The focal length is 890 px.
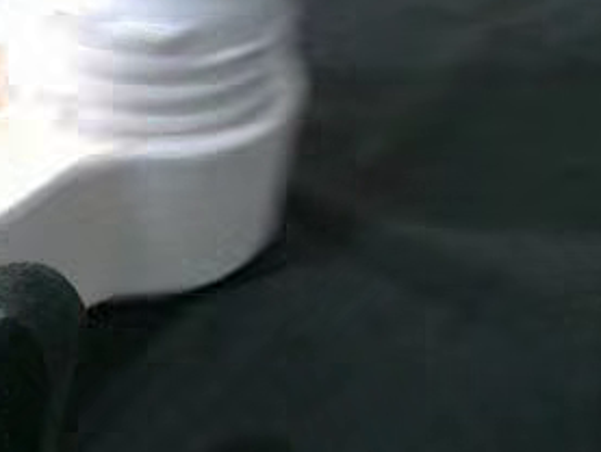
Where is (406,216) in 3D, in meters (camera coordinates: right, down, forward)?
(0.025, -0.002, 0.206)

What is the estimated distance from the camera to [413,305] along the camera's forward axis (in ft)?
0.603

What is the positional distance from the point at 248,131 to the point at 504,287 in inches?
2.80

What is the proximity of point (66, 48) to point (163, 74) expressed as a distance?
0.016 m

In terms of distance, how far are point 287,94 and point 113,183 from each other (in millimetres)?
36

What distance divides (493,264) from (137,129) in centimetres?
9.0

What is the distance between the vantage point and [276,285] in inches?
7.23

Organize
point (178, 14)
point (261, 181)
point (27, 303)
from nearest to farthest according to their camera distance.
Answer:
point (27, 303) → point (178, 14) → point (261, 181)

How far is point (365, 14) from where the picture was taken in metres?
0.291

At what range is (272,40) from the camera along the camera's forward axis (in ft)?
0.488

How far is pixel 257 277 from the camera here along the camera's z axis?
18.5 cm

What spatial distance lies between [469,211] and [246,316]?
2.56 inches

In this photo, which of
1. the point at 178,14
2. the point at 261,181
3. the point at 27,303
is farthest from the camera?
the point at 261,181

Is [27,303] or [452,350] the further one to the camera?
[452,350]

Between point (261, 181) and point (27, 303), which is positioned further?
point (261, 181)

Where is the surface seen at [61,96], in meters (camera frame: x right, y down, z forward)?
(-0.039, -0.021, 0.145)

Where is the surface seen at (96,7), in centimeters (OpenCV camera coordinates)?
(-3.2, -3.4, 13.6)

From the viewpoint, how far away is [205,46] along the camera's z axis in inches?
5.52

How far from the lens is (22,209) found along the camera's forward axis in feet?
0.444

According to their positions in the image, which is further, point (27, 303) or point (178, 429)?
point (178, 429)

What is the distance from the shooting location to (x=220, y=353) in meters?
0.169

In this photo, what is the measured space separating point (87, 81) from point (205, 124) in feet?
0.066

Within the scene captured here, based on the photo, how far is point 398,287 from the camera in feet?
0.615
